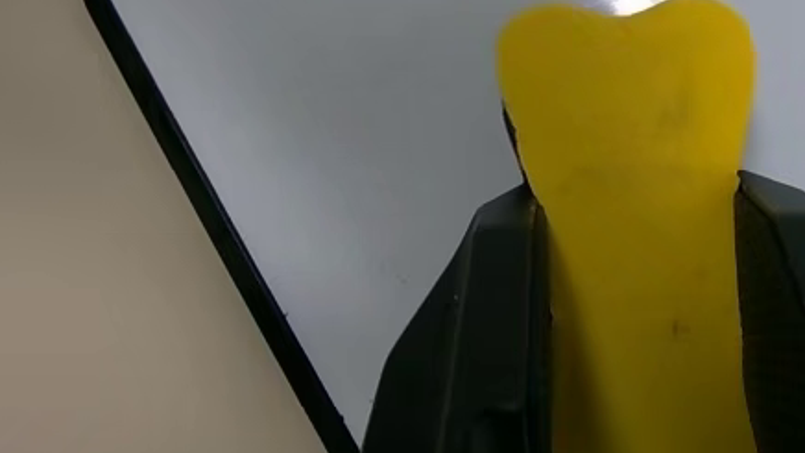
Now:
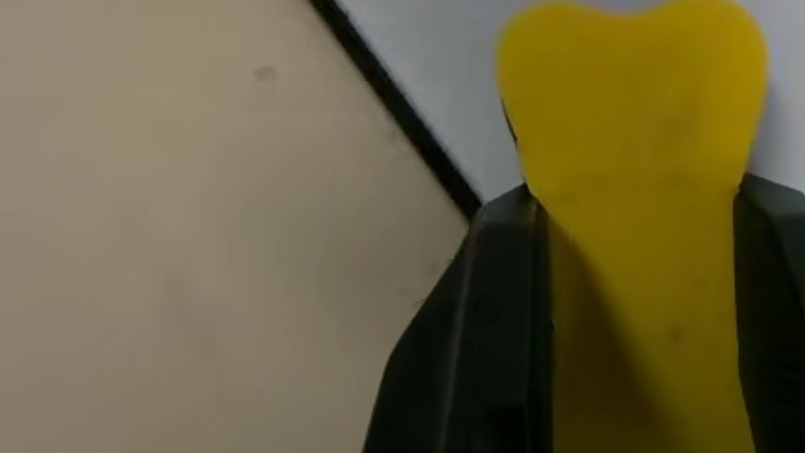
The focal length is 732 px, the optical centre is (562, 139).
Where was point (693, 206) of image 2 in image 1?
moved
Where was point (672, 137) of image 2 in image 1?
moved
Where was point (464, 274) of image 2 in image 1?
on the gripper
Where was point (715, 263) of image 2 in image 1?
moved
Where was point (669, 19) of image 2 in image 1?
moved
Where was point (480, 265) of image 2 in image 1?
on the gripper
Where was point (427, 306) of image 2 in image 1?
on the gripper
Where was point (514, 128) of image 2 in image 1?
moved
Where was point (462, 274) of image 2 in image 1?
on the gripper
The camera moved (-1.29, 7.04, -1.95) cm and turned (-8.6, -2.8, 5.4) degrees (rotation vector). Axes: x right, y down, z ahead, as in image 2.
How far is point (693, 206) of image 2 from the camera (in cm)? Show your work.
Match in image 1: it moved, so can't triangulate
Estimated depth ≈ 9.0 cm
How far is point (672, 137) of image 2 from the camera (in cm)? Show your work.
Match in image 1: it moved, so can't triangulate
Estimated depth ≈ 9.1 cm
